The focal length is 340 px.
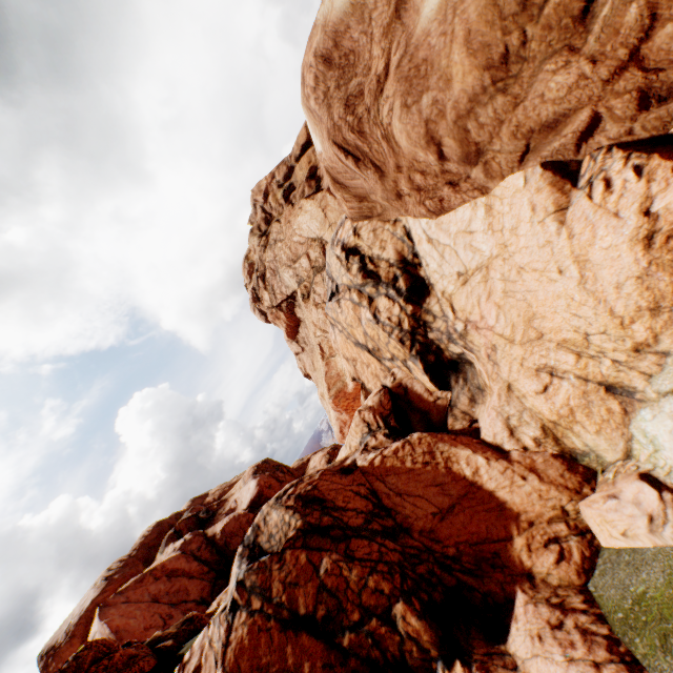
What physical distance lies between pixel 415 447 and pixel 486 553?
351 centimetres

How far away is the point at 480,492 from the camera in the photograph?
8188mm

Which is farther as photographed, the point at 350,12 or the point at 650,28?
the point at 350,12

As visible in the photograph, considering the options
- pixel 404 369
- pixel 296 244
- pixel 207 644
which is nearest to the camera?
pixel 207 644

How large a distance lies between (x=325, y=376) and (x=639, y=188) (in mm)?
23625

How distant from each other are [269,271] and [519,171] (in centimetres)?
2775

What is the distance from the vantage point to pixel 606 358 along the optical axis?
6840mm

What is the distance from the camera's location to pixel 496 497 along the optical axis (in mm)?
7828

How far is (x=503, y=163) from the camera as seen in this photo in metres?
8.70

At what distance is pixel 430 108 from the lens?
8.95m

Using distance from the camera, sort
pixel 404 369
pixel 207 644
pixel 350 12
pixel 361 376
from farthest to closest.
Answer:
pixel 361 376
pixel 404 369
pixel 350 12
pixel 207 644

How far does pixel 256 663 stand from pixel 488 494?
6199 millimetres

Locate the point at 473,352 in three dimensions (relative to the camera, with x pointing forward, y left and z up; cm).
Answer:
(1073, -437, -52)

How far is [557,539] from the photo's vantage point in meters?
6.43

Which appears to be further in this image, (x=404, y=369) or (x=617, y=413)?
(x=404, y=369)

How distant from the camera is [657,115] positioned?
6523mm

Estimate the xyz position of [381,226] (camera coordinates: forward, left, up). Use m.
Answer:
(14.08, -1.87, 4.60)

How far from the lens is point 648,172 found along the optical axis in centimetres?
620

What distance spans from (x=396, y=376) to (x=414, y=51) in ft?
34.3

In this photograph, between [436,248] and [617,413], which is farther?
[436,248]

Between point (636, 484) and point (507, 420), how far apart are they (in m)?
3.27

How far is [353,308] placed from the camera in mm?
15062

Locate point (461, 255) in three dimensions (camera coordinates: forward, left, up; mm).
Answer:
(10992, -4071, 2662)
